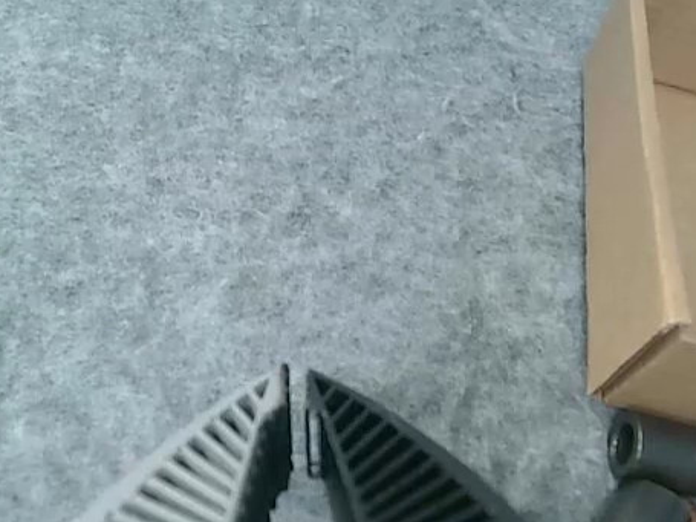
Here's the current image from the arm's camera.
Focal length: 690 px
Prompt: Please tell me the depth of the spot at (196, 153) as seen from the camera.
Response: 0.203 meters.

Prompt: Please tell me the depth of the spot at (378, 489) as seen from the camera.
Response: 0.097 meters.

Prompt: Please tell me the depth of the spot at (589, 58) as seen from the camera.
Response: 0.247 meters.

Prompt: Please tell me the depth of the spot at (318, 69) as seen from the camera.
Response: 0.223 meters.

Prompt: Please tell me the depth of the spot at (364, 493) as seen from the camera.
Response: 0.097 meters.

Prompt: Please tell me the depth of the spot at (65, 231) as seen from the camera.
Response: 0.186 meters.

